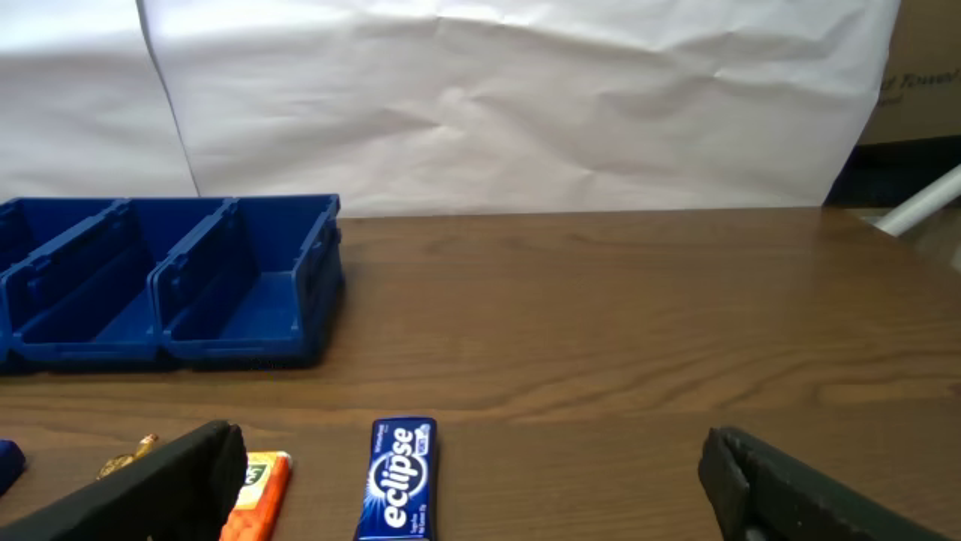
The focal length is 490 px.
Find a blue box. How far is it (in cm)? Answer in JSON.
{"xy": [248, 280], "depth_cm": 46.1}
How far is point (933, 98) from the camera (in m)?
0.632
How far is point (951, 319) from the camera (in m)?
0.435
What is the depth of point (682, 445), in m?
0.310
